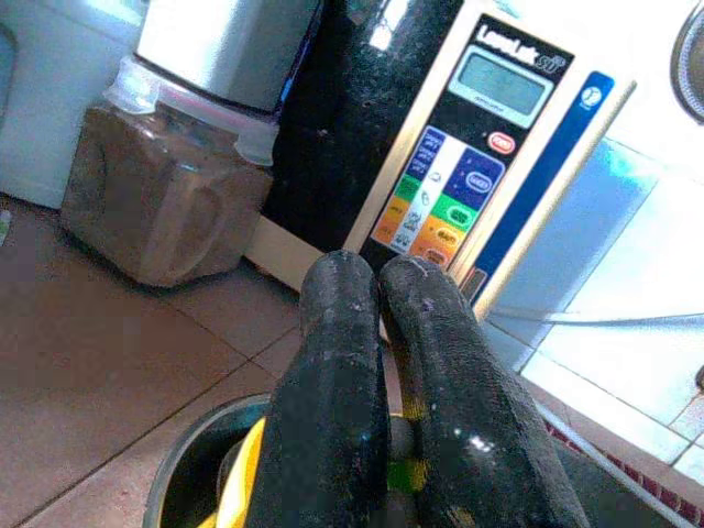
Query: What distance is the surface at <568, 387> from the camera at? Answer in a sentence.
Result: The z-distance from the camera to the surface at <568, 387> is 19.9 inches.
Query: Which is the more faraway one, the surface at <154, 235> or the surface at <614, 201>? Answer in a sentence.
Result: As for the surface at <154, 235> and the surface at <614, 201>, the farther away is the surface at <614, 201>.
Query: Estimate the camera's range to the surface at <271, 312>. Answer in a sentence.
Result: The camera sees the surface at <271, 312> at a depth of 14.6 inches.
